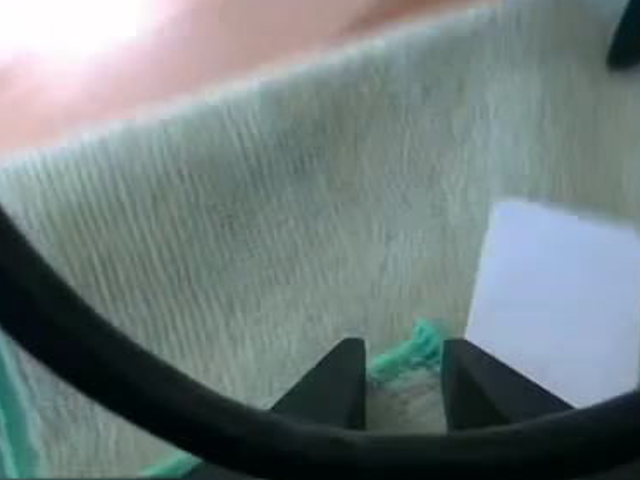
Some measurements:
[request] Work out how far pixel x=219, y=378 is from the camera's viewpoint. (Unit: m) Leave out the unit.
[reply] 0.123
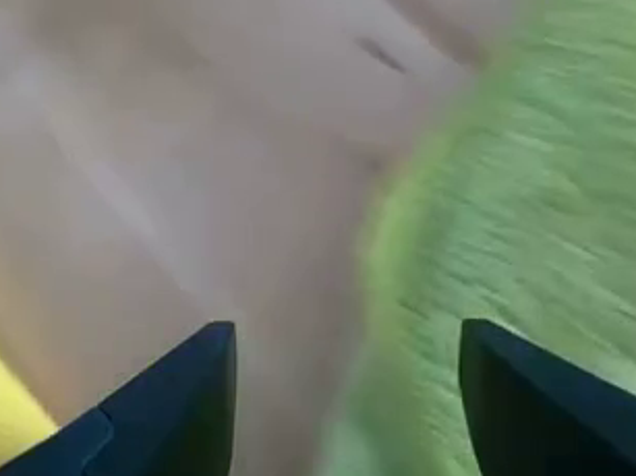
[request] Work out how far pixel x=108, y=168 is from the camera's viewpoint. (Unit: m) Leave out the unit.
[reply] 0.172
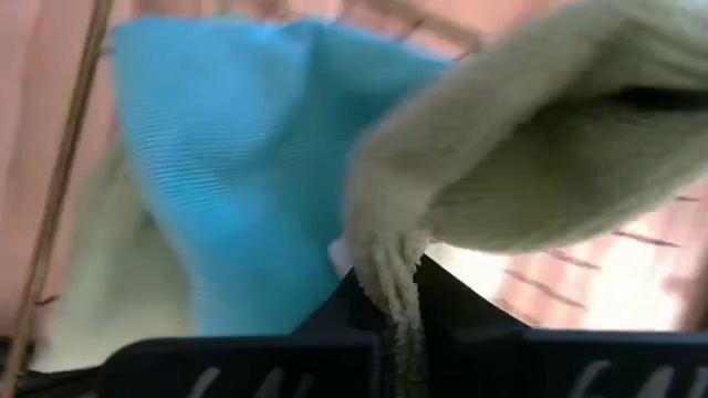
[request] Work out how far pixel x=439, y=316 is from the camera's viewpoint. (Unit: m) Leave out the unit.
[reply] 0.064
